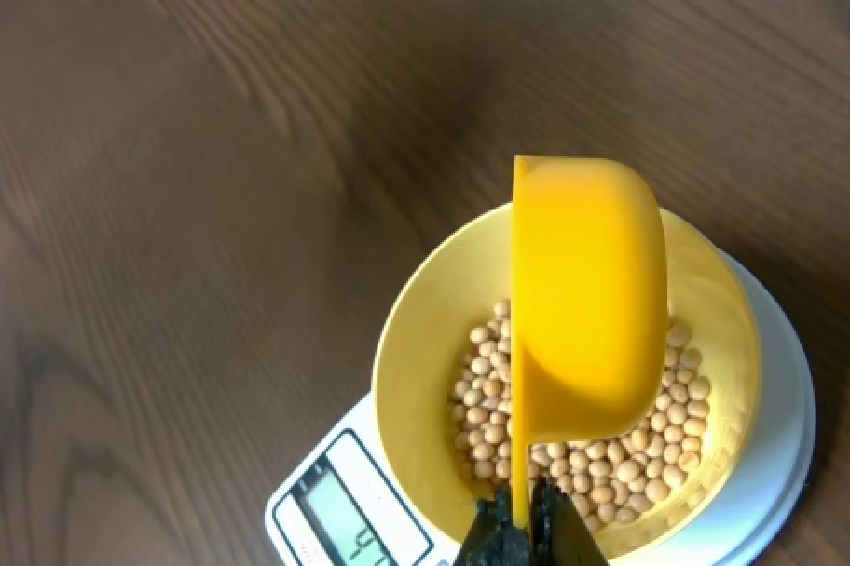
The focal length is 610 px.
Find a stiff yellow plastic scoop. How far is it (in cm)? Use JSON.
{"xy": [586, 231], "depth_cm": 10.4}
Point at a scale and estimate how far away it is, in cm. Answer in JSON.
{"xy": [368, 555], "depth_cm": 24.7}
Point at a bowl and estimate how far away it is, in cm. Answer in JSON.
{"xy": [453, 289], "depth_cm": 21.9}
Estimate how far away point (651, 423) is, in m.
0.20
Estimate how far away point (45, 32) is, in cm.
55.2
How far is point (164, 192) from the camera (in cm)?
40.8
